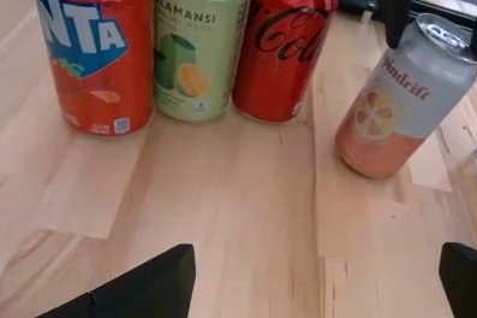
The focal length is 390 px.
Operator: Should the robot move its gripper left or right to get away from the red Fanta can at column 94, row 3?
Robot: Right.
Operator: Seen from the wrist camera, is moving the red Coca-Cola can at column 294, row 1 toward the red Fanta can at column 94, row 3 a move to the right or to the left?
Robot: Left.
